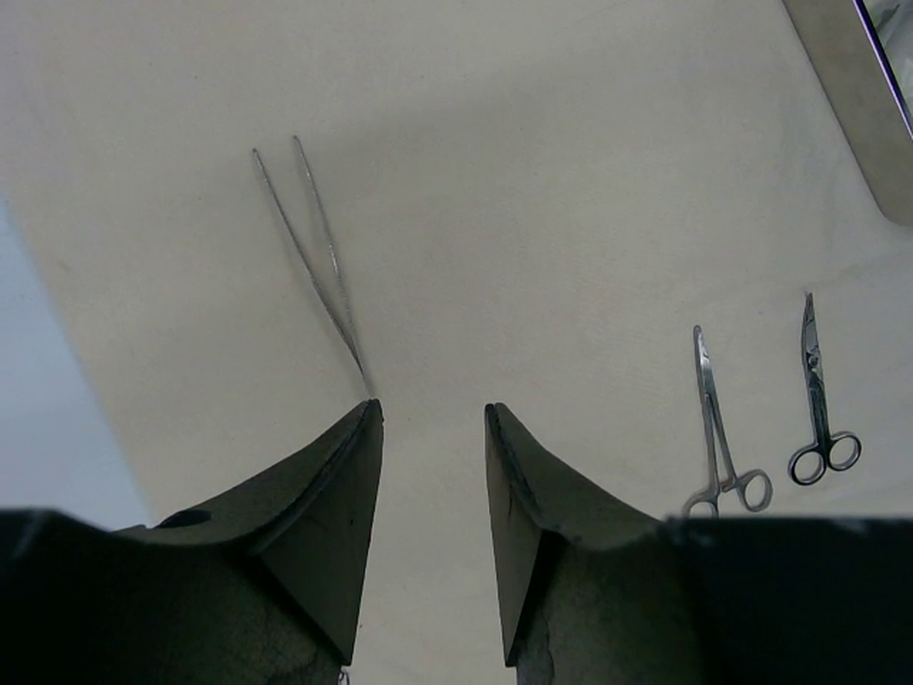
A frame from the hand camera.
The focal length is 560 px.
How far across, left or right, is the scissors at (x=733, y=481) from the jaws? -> 7.3 in right, approximately.
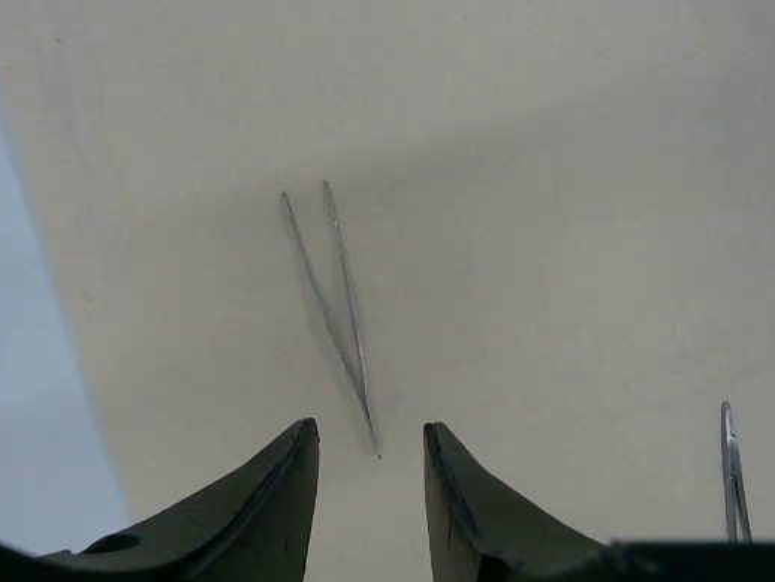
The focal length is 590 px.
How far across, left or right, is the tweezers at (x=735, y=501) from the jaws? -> 8.0 in right, approximately.
